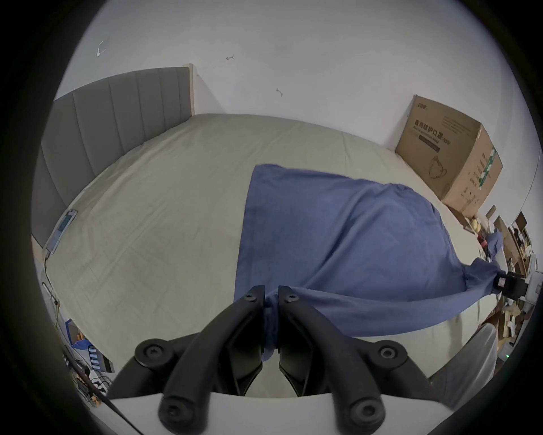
The depth at the point at (154,124) is 0.555m.
Measured from the camera, the point at (352,200) is 0.340m away.
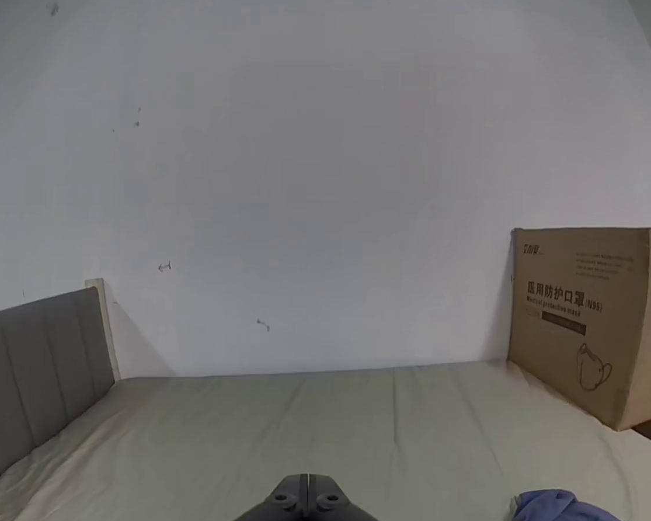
The depth at the point at (110,191) is 1.037m.
Measured from the camera, the point at (334,90) is 1.069m away.
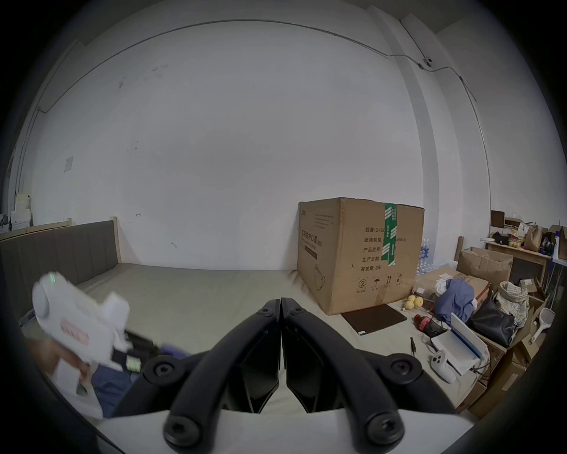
The depth at the point at (317,271) is 0.801m.
Measured from the camera, the point at (178,325) is 0.480m away.
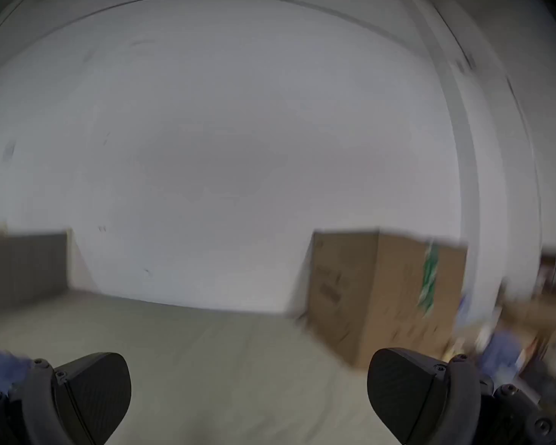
The depth at the point at (260,242) is 1.148m.
Measured from the camera, the point at (103,256) is 1.013m away.
